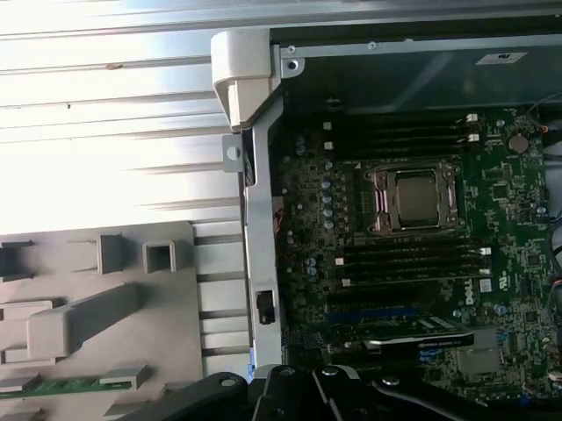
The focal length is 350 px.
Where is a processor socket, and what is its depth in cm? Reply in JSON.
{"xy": [413, 197], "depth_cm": 35.5}
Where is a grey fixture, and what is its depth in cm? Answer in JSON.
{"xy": [115, 307], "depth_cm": 31.4}
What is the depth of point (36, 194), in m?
0.37
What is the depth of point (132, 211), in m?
0.37
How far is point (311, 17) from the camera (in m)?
0.38
